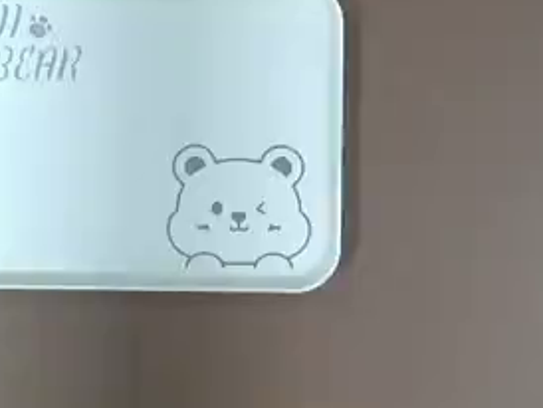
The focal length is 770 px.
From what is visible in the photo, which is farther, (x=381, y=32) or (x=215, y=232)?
(x=215, y=232)

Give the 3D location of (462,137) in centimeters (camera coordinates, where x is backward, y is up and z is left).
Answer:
(-53.2, 4.7, -13.5)

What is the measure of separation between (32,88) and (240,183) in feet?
0.527

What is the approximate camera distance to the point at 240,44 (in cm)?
53.1

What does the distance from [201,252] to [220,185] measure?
0.169 feet

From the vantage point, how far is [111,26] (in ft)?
1.753

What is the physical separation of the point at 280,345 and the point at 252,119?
0.549 feet

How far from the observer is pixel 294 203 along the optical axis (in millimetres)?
549

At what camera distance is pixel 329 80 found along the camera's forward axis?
0.530 meters

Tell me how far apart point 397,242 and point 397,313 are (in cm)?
5.3

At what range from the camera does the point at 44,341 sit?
584mm

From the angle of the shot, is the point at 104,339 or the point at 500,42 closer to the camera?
the point at 500,42

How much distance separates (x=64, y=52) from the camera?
1.772 feet

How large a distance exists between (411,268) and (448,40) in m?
0.164

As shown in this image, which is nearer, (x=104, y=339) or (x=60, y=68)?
(x=60, y=68)

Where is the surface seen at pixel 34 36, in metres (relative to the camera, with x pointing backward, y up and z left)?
(-0.539, 0.117, 0.164)

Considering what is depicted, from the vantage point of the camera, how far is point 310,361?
57.2 cm

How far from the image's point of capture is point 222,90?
0.538 meters

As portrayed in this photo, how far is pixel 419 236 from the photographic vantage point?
21.58 inches

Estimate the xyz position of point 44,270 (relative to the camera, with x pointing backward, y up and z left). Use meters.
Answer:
(-0.572, -0.048, 0.164)

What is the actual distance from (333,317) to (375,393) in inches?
2.59
